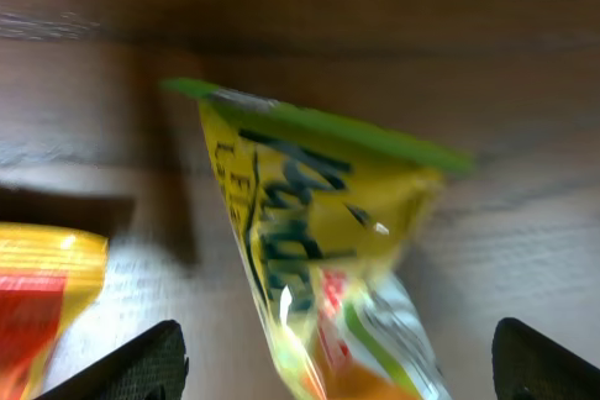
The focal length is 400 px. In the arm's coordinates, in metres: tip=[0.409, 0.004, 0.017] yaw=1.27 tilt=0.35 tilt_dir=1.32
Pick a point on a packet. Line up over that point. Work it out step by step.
Packet: pixel (330, 180)
Where the gripper would land: (327, 340)
Offset right in the picture ≈ -0.001 m
Offset up in the picture ≈ 0.043 m
Picture right, in the arm's axes = (cos(yaw), sin(yaw)) = (cos(1.27), sin(1.27)) = (0.296, 0.955)
Picture up, in the arm's axes = (-sin(yaw), cos(yaw)) = (-0.955, 0.296)
Move = offset right · picture right + offset up · picture up = -0.001 · (0.296, 0.955) + 0.043 · (-0.955, 0.296) = (-0.041, 0.012) m
Target = tip + move = (0.409, 0.004) + (-0.041, 0.012) = (0.368, 0.016) m
Distance to move = √((-0.041)² + 0.012²) = 0.043 m
Lined up to begin with (within 0.02 m)? 0.043 ≥ 0.02, so no
